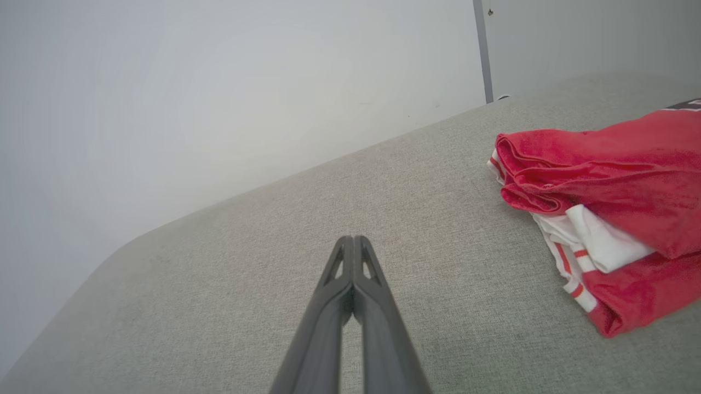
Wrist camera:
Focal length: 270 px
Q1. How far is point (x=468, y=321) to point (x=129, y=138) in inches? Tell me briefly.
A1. Straight line: 33.0 inches.

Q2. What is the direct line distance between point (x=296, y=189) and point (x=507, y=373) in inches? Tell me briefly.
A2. That's roughly 13.0 inches.

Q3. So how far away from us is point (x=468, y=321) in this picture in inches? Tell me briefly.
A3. I'd estimate 7.0 inches.

